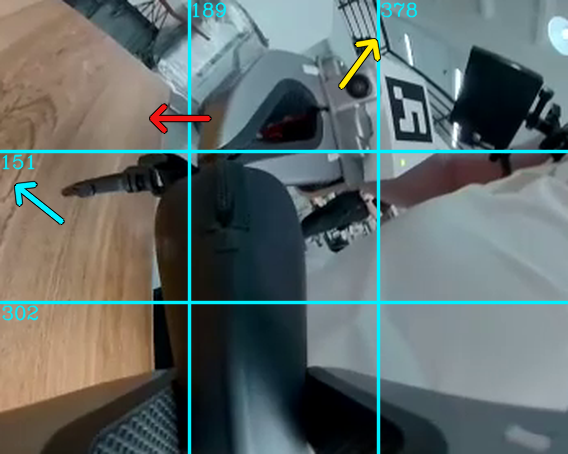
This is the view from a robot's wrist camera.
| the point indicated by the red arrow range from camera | 35.0 centimeters |
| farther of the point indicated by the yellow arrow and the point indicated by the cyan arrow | the point indicated by the yellow arrow |
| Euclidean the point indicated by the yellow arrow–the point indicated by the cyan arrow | 525.0 centimeters |
